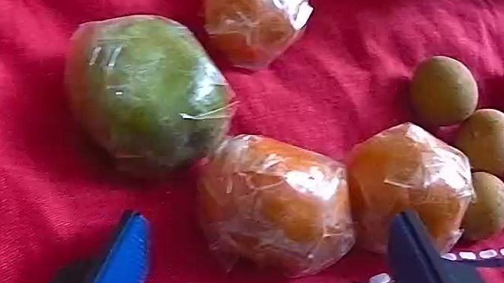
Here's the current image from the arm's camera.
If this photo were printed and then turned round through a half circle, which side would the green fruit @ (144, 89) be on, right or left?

right

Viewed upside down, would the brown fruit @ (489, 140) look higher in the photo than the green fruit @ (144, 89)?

yes

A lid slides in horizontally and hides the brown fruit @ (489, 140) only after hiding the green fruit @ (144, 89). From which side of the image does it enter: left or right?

left

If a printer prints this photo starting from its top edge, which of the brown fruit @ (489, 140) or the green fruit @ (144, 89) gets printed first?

the green fruit

